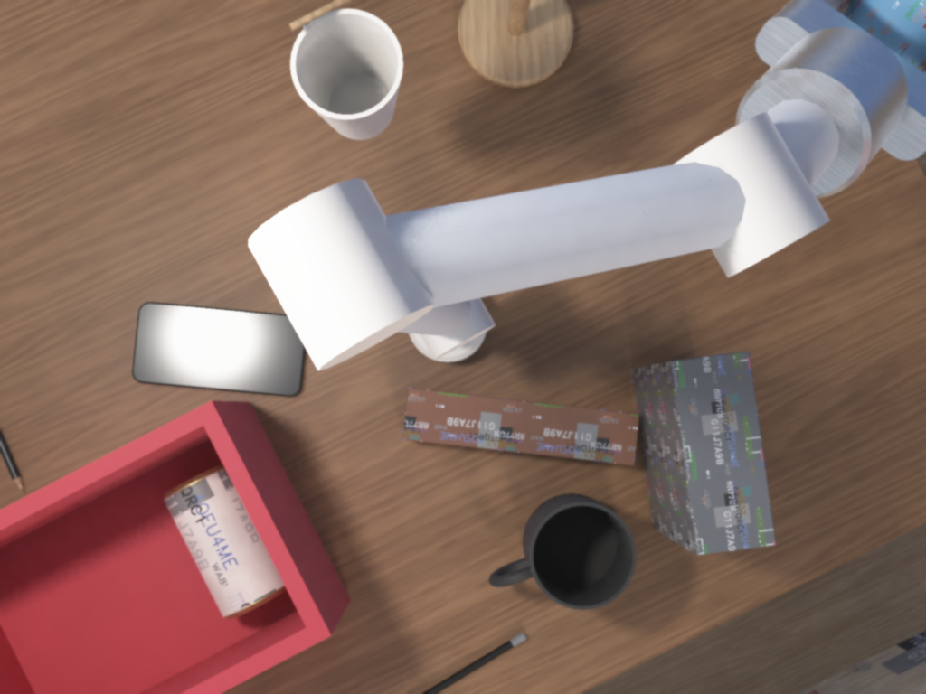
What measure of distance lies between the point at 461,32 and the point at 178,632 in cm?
59.6

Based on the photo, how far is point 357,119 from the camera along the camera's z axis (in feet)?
2.614

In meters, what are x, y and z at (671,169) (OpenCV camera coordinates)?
(0.094, -0.080, 0.546)

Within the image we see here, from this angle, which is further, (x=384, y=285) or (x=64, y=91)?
(x=64, y=91)

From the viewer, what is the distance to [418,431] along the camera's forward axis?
1052 mm

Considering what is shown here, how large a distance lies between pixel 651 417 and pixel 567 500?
99 mm

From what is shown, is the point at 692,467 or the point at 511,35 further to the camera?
the point at 511,35

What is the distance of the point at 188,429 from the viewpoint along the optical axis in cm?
92.3

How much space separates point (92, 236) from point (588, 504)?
50.7 centimetres

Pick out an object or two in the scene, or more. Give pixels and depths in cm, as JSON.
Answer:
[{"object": "cup", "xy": [349, 71], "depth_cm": 89.2}, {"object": "mug", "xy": [573, 553], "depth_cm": 108.4}]

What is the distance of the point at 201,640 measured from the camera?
1.080 meters

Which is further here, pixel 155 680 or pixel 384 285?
pixel 155 680

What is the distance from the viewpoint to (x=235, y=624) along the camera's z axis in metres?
1.081

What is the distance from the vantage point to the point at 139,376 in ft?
3.563

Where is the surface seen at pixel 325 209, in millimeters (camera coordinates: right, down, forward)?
(-53, -53, 467)

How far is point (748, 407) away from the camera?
2.936 feet

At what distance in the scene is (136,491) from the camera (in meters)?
1.086

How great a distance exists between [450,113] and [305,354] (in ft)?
0.843
